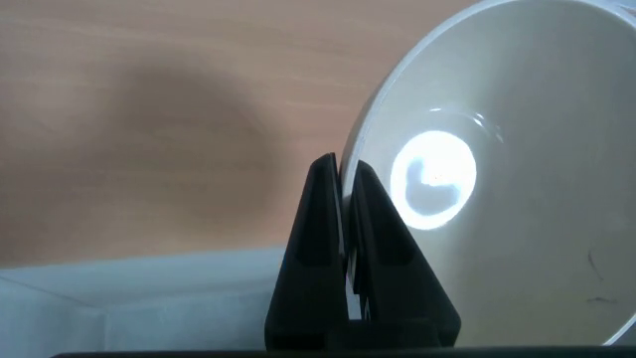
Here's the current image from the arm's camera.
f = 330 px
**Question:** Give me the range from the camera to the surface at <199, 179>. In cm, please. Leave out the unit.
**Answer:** 28.6

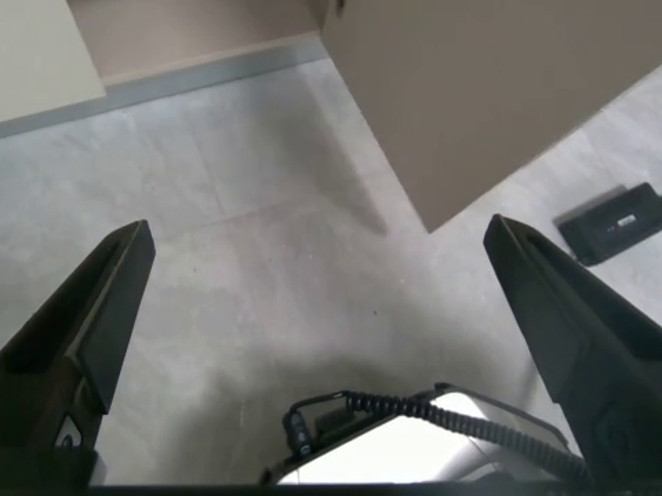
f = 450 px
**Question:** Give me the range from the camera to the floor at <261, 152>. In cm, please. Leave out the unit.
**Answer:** 77.4

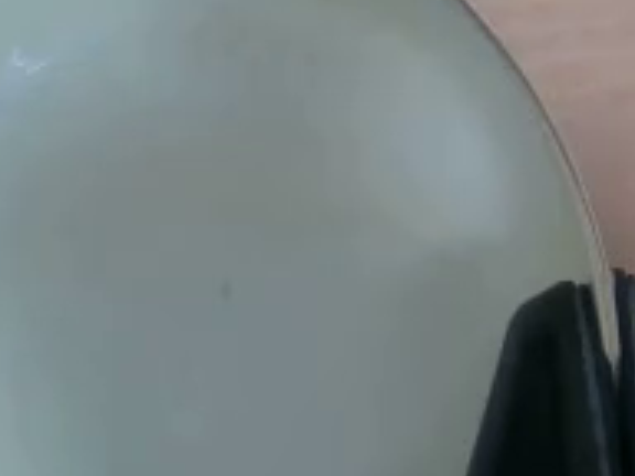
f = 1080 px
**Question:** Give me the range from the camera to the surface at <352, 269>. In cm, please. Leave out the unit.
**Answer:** 16.4

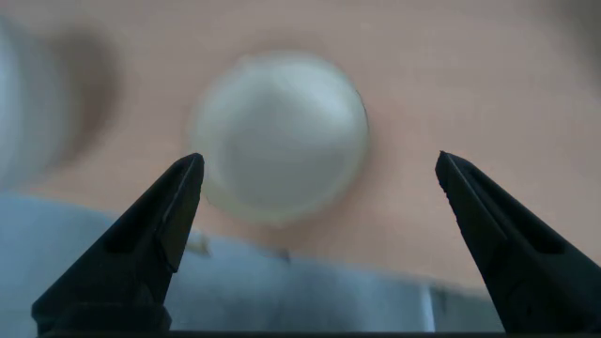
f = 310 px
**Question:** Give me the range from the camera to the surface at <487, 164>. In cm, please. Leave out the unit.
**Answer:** 24.2

